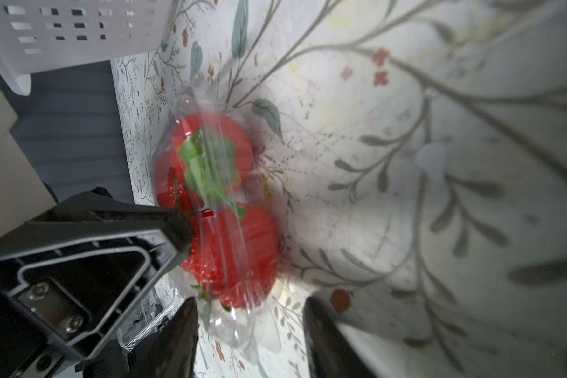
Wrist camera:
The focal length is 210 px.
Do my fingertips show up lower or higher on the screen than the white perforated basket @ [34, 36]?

In the frame, the fingertips appear lower than the white perforated basket @ [34, 36].

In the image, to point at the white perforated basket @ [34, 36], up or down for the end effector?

Needs to go up.

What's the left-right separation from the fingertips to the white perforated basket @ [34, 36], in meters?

My estimate is 0.129 meters left.

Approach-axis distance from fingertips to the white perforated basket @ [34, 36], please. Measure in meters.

About 0.085 meters.

